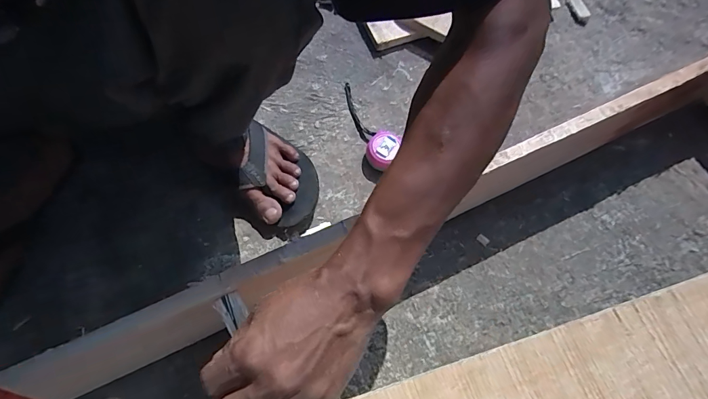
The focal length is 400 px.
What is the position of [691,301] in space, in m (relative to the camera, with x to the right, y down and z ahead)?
(0.285, 0.086, 0.361)

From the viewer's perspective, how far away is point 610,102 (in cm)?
53.6

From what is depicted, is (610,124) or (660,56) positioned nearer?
(610,124)

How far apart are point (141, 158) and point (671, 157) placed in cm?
83.6

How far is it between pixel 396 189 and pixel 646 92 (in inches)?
18.22

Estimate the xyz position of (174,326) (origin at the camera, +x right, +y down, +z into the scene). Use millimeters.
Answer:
(-172, 121, 375)

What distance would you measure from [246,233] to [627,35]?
805 millimetres

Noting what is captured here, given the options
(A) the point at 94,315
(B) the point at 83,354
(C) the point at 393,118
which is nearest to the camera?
(B) the point at 83,354

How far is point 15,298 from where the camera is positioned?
476 mm

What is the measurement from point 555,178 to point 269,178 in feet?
1.480

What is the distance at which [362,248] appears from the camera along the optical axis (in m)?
0.290

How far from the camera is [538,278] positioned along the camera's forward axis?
1.912ft

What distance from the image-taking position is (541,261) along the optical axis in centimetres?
59.6

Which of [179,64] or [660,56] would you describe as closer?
[179,64]

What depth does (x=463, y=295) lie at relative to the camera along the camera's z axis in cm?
55.8

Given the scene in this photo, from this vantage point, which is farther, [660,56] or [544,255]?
[660,56]

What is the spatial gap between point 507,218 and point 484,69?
0.382m

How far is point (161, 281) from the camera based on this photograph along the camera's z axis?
52.8cm

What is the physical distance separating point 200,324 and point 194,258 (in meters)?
0.176

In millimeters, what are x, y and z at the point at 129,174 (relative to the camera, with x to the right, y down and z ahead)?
(-329, -36, 567)

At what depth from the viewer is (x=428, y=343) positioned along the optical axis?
1.734ft

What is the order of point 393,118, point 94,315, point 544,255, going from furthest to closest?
point 393,118, point 544,255, point 94,315

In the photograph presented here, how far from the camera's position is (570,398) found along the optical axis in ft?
1.099
